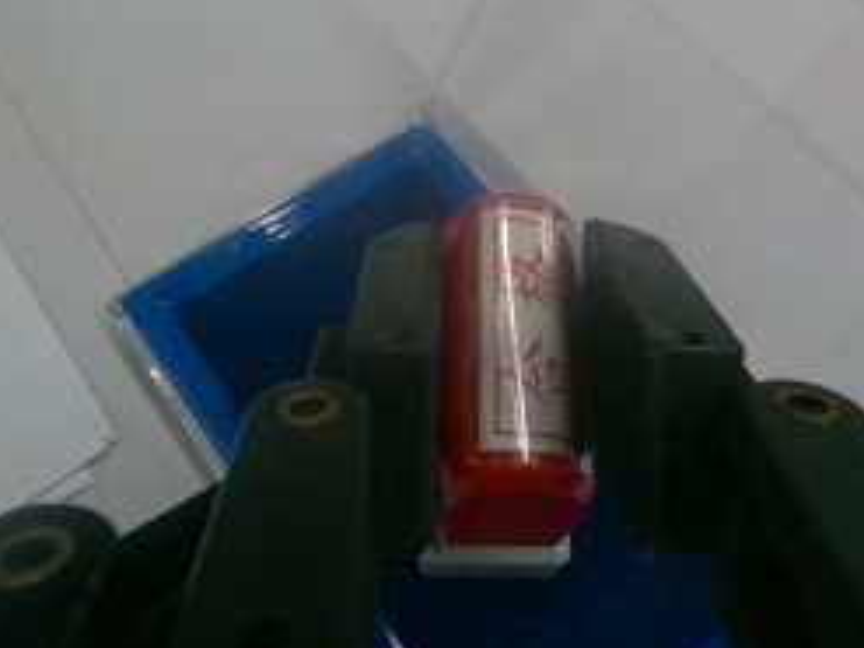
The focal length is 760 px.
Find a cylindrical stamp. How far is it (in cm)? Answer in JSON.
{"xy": [512, 467], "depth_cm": 8.4}
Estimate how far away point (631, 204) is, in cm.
20.5
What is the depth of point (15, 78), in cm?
20.4
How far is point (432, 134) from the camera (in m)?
0.18
